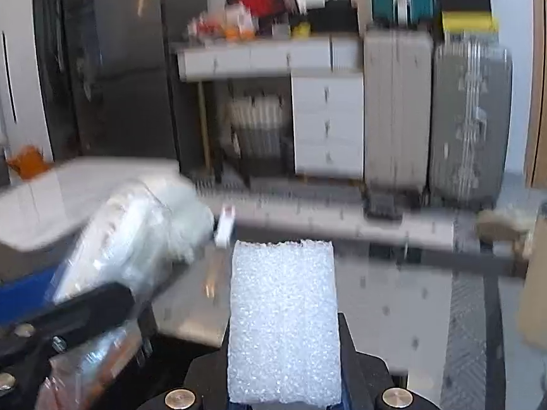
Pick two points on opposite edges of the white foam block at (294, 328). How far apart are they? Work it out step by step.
Real size: about 2.4 cm
Edge pixels: (229, 328), (338, 328)
Size in pixels = 338 - 229 = 109 px
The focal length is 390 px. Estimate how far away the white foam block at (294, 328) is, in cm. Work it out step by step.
Distance = focal length * real size / size in pixels = 390 * 2.4 / 109 = 8.6 cm
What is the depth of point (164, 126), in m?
1.995
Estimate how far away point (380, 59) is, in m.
1.480
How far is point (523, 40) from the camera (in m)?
1.540
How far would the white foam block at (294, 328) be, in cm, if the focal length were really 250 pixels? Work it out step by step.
Distance = focal length * real size / size in pixels = 250 * 2.4 / 109 = 5.5 cm
